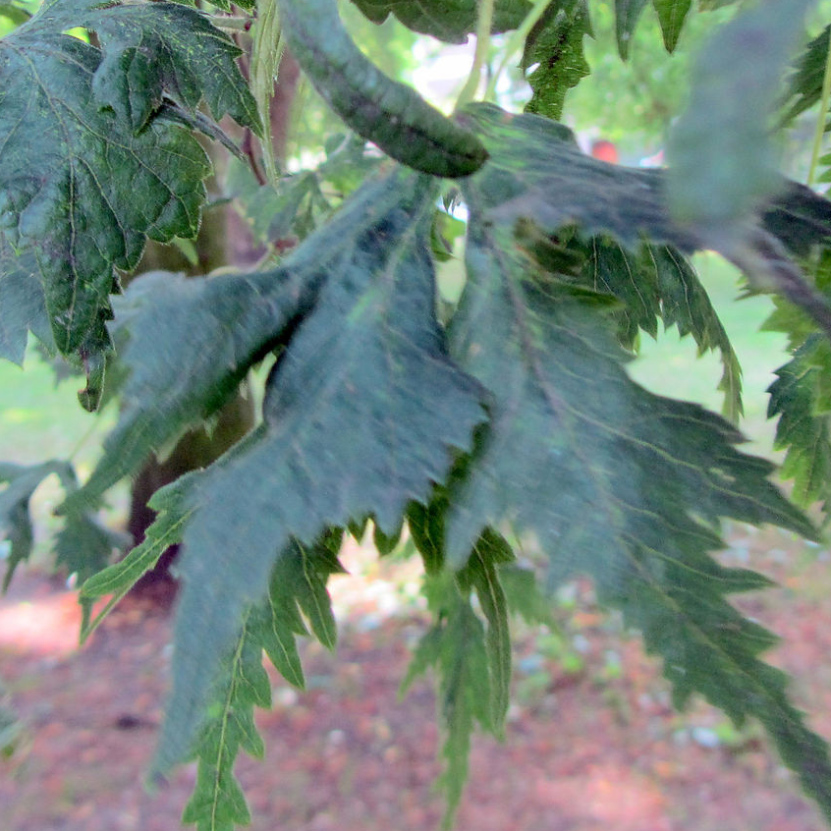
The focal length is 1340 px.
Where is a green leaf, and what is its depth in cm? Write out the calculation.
Pixel: (327, 433)
Opposite edges: (157, 758), (430, 188)
Span in pixels = √((430 - 157)² + (758 - 188)²) = 632 px
Real span ≈ 8.5 cm
Depth = focal length × real span / span in pixels = 1340 × 8.5 / 632 = 18.0 cm
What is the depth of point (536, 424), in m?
0.182
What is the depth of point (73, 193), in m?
0.214
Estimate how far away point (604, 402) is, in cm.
18.3
